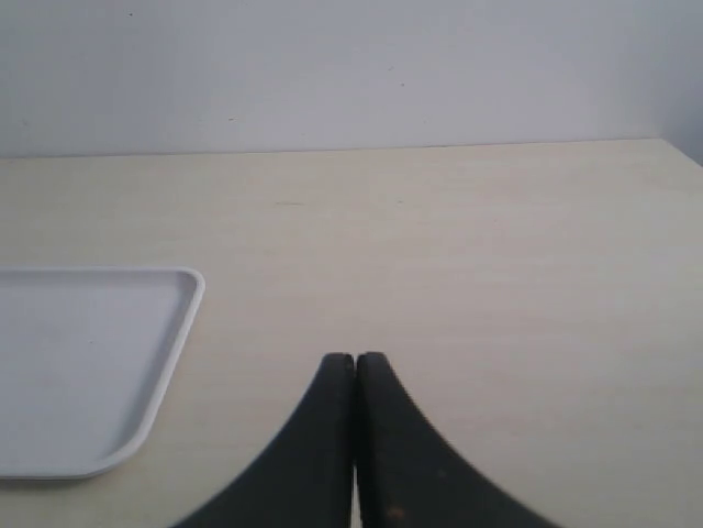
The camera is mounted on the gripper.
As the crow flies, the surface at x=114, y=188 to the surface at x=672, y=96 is 62.1 centimeters.
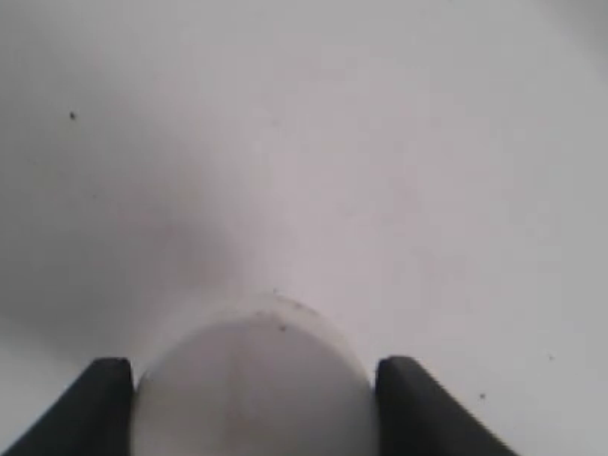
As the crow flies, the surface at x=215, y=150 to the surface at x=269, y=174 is 1.2 centimeters.
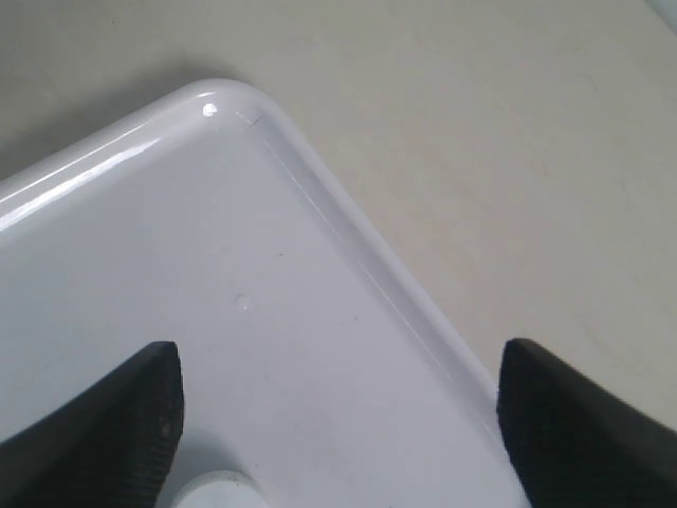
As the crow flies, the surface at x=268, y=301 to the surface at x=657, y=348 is 19.7 centimeters.
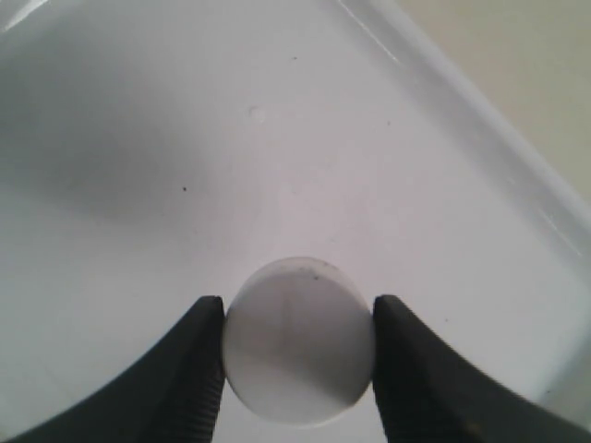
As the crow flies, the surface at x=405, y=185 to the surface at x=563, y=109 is 7.4 centimeters.
